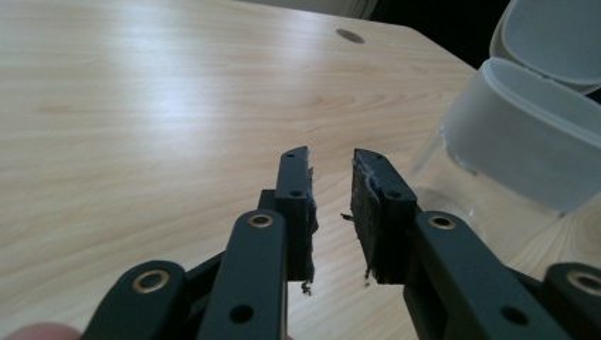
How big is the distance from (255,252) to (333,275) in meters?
0.11

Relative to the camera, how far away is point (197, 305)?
0.06m

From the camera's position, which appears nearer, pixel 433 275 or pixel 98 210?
pixel 433 275

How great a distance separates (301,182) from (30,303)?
115 millimetres

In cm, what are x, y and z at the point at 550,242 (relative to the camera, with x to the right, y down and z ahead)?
(20.0, 5.8, 24.4)

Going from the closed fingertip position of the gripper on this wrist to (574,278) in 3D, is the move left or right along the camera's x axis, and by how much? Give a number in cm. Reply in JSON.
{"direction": "right", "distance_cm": 4.1}

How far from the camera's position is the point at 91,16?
0.28 m

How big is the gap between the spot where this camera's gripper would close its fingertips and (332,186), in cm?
10.1

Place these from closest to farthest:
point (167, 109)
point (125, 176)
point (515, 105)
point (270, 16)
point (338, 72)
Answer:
point (515, 105) < point (125, 176) < point (167, 109) < point (338, 72) < point (270, 16)

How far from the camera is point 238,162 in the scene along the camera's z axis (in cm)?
20.2

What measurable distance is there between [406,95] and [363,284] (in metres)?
0.28

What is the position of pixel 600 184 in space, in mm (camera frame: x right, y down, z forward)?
(135, 7, 138)

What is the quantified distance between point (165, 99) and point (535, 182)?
232 millimetres

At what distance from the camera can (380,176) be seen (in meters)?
0.09

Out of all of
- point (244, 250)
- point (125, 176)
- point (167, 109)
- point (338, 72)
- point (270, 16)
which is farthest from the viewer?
point (270, 16)

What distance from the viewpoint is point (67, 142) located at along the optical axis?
0.17m

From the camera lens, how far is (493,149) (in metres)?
0.15

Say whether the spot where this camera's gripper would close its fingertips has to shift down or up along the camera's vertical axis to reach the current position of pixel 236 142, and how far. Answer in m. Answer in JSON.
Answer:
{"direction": "up", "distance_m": 0.027}

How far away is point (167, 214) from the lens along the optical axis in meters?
0.16

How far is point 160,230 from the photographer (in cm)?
15.1

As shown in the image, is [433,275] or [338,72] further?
[338,72]

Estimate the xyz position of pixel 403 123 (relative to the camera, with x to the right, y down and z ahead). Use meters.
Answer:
(0.106, -0.048, 0.317)

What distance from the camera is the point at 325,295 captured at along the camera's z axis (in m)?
0.15

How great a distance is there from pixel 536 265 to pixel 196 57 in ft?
1.06

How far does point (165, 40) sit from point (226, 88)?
0.09m

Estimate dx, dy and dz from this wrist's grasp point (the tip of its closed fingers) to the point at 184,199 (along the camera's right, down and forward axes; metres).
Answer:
(-0.073, 0.008, 0.055)

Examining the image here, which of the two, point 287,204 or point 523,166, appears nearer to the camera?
point 287,204
